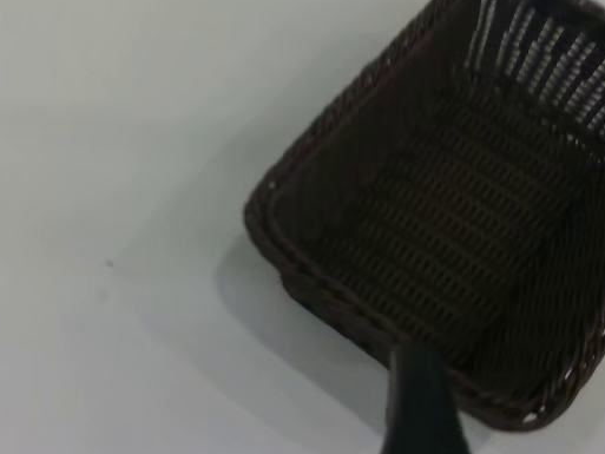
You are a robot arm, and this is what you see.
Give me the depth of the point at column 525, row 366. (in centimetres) Roughly 38.2 centimetres.
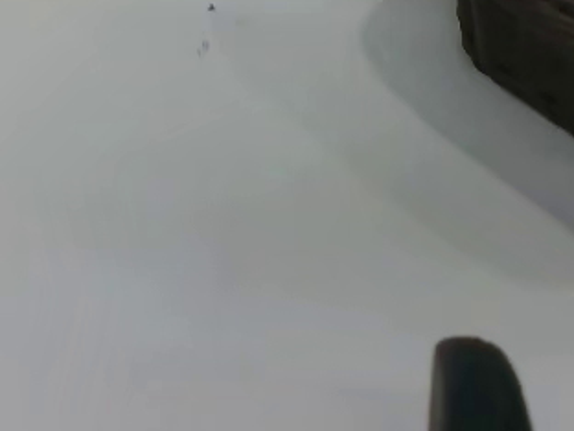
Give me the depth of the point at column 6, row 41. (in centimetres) Roughly 47.3 centimetres.
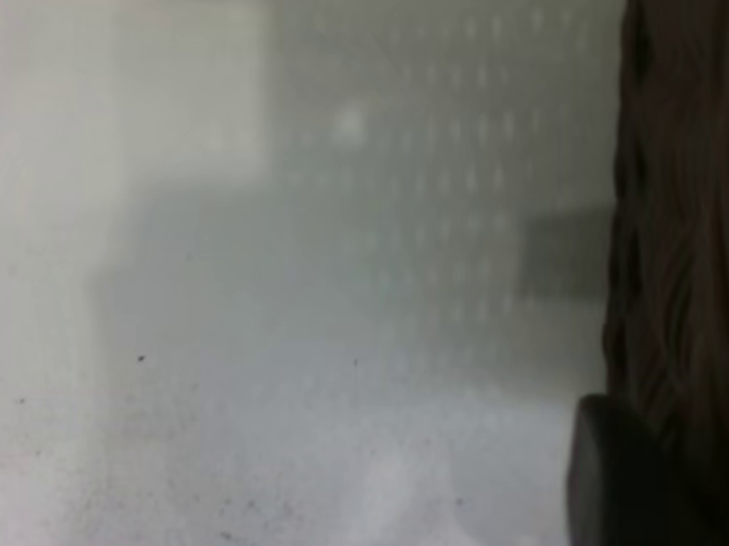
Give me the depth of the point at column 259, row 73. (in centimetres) Roughly 15.8 centimetres.
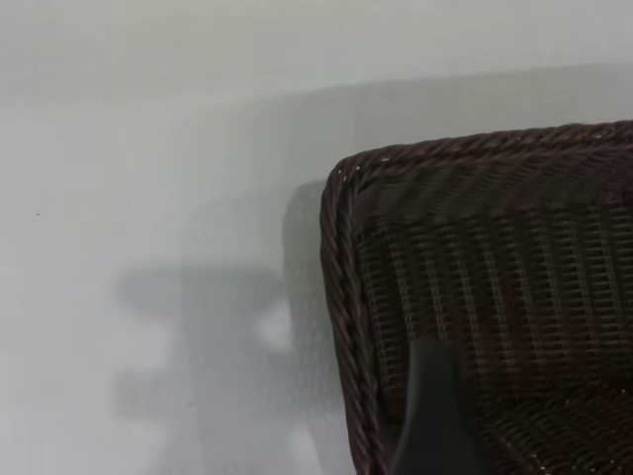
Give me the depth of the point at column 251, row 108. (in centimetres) Roughly 38.2 centimetres.
